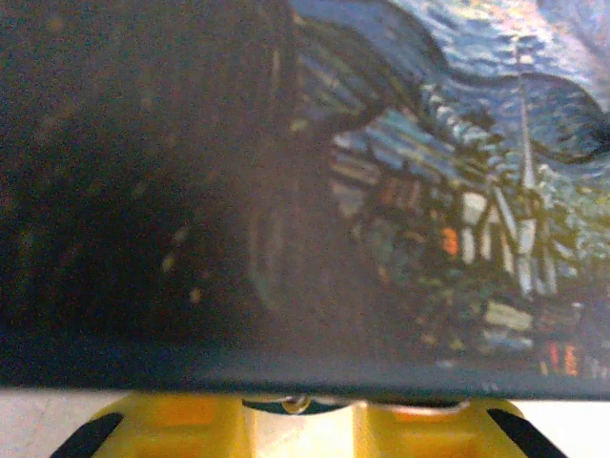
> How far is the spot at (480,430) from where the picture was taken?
5.7 cm
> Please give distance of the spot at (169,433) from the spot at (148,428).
0.4 cm
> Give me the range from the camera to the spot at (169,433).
5.8 cm
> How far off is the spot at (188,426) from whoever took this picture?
6.1 cm
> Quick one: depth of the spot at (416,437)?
5.8 cm
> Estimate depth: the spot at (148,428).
5.9 cm
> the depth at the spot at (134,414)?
6.3 cm
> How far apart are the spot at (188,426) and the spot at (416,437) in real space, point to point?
3.7 cm
